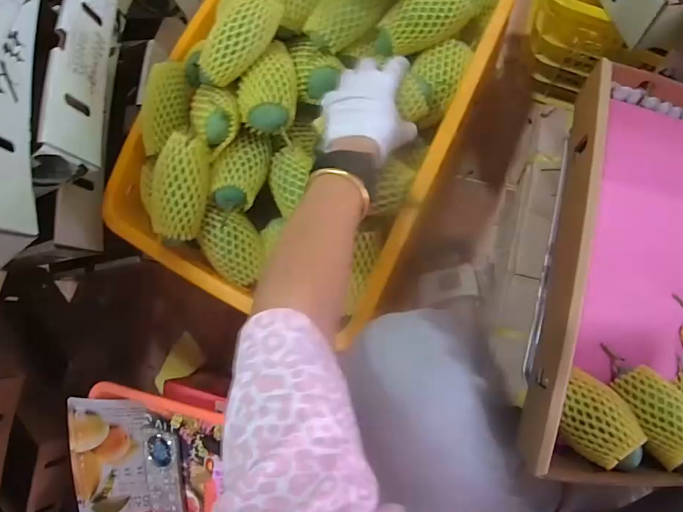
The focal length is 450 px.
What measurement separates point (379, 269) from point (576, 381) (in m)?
0.232

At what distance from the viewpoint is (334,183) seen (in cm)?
36.7

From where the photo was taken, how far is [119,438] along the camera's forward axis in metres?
0.612

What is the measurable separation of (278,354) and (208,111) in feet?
1.061

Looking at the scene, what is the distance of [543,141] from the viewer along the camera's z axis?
57.8 cm

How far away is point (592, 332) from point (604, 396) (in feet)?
0.326

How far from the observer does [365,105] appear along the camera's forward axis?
417 millimetres

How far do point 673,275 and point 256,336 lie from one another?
453 millimetres

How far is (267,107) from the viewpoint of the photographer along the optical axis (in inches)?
18.66

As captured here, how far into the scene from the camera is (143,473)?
0.629 metres

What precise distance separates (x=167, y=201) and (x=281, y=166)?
0.484ft

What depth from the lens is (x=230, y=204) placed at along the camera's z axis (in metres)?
0.503

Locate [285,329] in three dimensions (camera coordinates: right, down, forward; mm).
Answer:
(-35, 45, 273)

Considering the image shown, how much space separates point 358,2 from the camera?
1.537 ft

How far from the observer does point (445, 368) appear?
0.344 meters

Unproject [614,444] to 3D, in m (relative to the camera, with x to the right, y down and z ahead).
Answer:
(0.240, 0.183, 0.331)

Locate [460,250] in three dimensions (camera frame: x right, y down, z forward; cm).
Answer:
(20.1, -0.8, 74.1)
